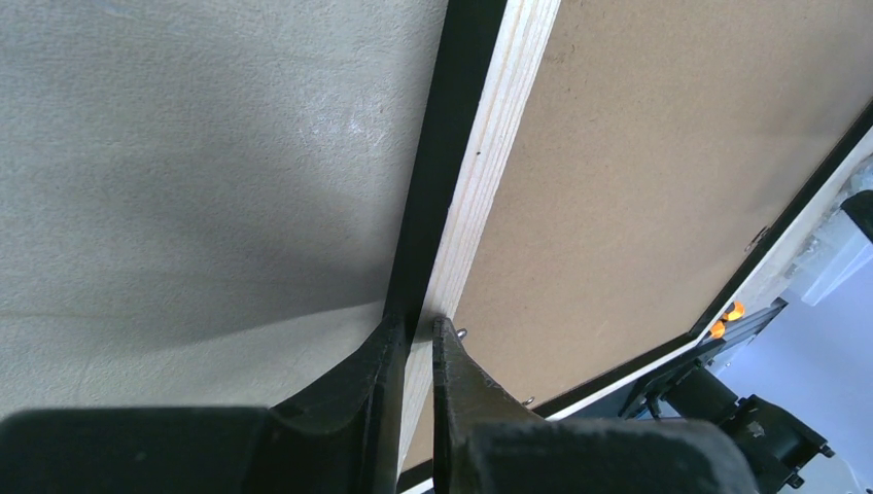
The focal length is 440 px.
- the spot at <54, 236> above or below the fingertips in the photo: above
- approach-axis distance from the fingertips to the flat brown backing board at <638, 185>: 7.0 centimeters
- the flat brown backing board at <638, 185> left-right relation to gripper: right
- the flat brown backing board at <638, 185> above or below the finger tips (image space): above
